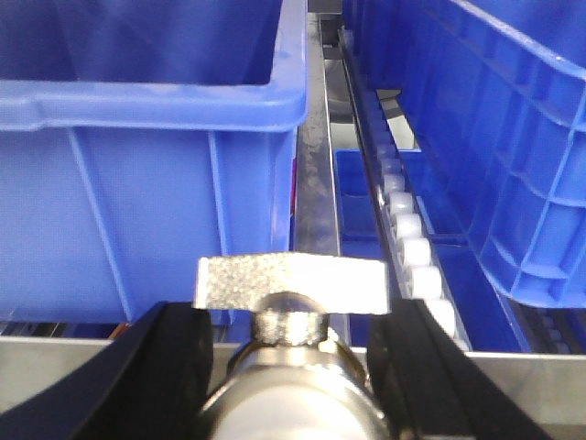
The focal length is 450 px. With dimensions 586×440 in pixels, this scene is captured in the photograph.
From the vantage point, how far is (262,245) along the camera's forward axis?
9.95 inches

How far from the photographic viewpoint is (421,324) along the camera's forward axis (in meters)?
0.099

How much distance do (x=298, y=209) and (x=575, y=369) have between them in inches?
8.68

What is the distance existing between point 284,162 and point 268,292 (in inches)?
5.45

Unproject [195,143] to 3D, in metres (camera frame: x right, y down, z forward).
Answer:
(-0.041, -0.027, 0.213)

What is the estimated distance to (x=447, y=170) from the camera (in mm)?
427

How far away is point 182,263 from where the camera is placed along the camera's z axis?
0.860ft

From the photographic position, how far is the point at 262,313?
9.6cm

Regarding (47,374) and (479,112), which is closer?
(47,374)

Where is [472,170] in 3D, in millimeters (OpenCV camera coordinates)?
(153, -23, 365)

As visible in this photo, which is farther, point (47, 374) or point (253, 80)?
point (253, 80)

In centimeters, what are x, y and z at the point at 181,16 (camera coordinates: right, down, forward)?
(-12.8, -23.1, 57.2)

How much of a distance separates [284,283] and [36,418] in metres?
0.052

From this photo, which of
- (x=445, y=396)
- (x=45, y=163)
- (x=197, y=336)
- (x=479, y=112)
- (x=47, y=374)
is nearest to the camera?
(x=445, y=396)

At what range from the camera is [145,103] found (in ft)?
0.647

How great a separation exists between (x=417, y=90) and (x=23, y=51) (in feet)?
1.478

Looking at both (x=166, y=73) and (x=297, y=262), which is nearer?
(x=297, y=262)

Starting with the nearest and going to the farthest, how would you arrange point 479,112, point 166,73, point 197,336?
point 197,336 → point 479,112 → point 166,73

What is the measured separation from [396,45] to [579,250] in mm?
376

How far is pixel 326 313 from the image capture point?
9.8 centimetres

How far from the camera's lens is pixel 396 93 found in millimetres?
633

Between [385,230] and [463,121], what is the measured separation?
114 millimetres

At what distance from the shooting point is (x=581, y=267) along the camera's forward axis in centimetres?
29.3
